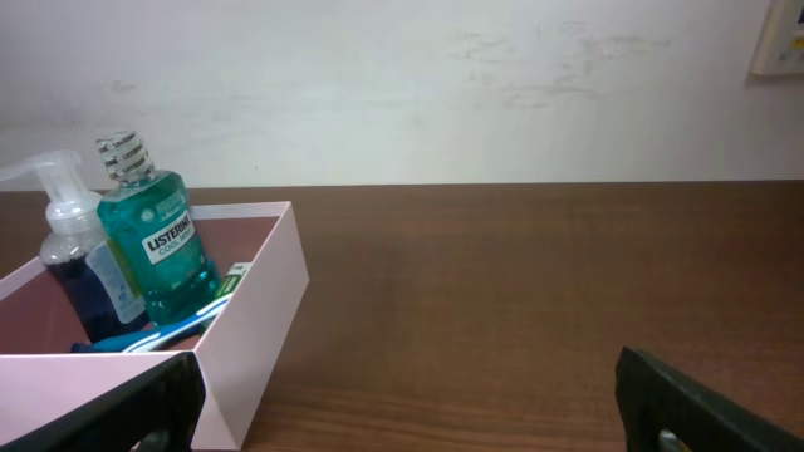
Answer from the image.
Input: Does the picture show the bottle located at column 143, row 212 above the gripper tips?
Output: yes
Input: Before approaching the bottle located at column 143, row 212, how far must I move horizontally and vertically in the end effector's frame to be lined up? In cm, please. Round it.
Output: left by 21 centimetres and down by 6 centimetres
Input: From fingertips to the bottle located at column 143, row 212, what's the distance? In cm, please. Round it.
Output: 32 centimetres
